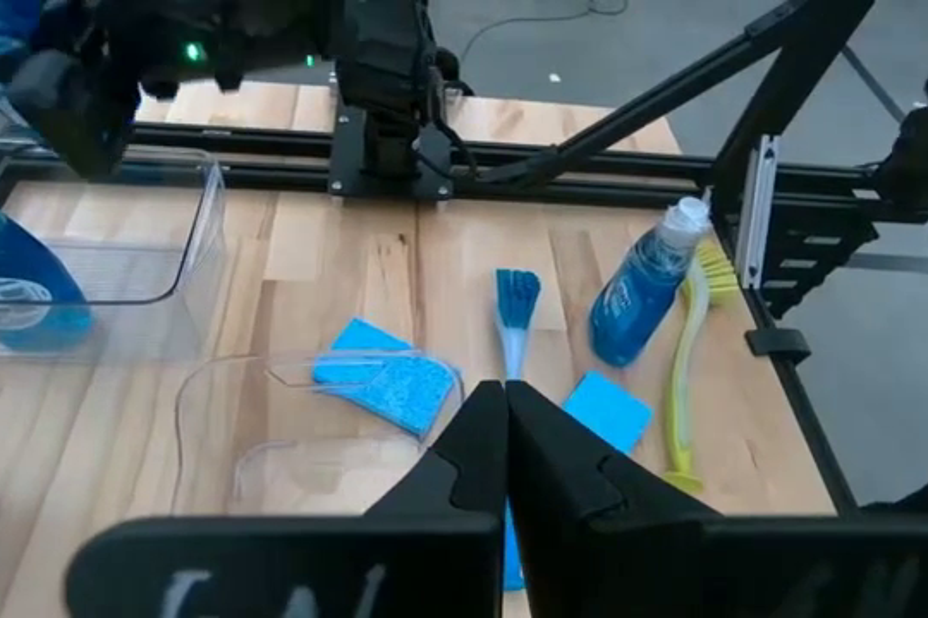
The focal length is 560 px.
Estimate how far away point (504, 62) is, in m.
2.346
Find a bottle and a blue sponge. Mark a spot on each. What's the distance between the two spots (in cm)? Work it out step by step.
Bottle: pixel (633, 302), depth ≈ 44.0 cm
Blue sponge: pixel (401, 385), depth ≈ 44.4 cm
Difference in the image plane ≈ 19.5 cm
Depth difference = 44.4 - 44.0 = 0.4 cm
Total distance = √(difference in the image plane² + depth difference²) = √(19.5² + 0.4²) = 19.5 cm
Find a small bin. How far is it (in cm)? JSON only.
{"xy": [129, 225], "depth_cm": 52.0}
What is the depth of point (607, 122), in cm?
53.5
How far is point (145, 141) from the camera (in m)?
0.574
